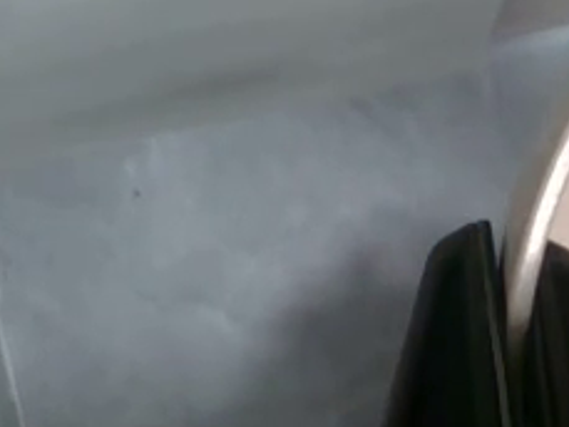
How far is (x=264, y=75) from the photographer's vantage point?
0.516 meters

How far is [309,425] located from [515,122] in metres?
0.319

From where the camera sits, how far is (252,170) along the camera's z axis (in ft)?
2.349

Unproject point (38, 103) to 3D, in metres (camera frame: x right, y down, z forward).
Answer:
(-0.129, -0.058, 0.480)

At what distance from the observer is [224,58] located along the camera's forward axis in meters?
0.469

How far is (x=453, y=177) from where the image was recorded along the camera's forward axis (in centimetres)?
69.8

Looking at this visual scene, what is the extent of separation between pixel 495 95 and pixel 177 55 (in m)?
0.344

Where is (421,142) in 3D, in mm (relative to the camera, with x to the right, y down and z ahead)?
(119, -62, 703)

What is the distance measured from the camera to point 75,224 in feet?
2.391

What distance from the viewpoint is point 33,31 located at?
38.3cm

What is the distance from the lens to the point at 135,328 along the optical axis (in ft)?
2.357

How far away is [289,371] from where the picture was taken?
2.303 feet

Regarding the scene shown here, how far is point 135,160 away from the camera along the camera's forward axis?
0.728m

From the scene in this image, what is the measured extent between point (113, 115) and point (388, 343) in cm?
30.3

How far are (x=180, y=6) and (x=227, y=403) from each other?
1.345ft

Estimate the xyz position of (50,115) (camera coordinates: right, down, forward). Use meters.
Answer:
(-0.131, -0.055, 0.510)

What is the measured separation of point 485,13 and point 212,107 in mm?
190

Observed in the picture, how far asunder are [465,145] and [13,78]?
0.390 metres
